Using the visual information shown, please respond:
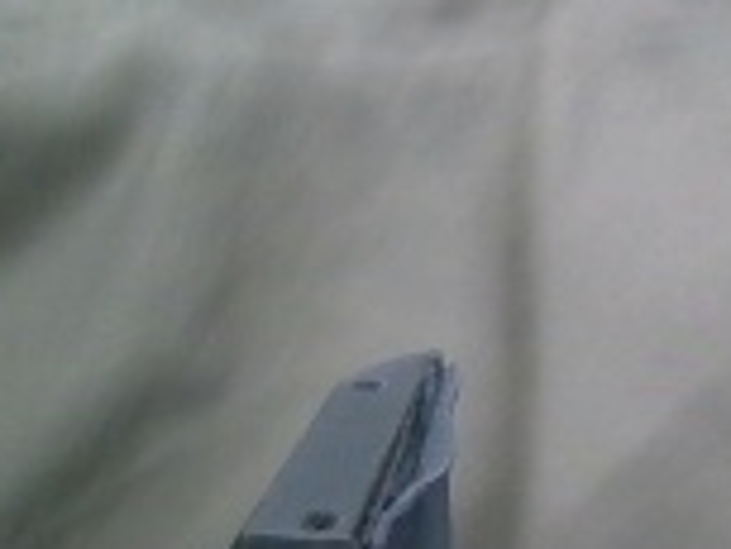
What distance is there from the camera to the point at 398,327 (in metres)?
0.164

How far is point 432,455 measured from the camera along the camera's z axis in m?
0.091

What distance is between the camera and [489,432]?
148 millimetres

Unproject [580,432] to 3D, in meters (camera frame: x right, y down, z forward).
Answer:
(0.031, 0.023, 0.149)

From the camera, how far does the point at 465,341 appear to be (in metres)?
0.162

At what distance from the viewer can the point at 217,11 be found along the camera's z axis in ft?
0.663

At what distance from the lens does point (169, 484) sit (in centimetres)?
13.9

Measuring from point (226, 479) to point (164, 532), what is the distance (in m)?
0.012

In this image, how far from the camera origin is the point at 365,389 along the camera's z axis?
96 mm

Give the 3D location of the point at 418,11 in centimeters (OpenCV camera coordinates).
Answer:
(1.1, -5.0, 20.8)

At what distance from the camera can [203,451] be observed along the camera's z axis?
14.6cm
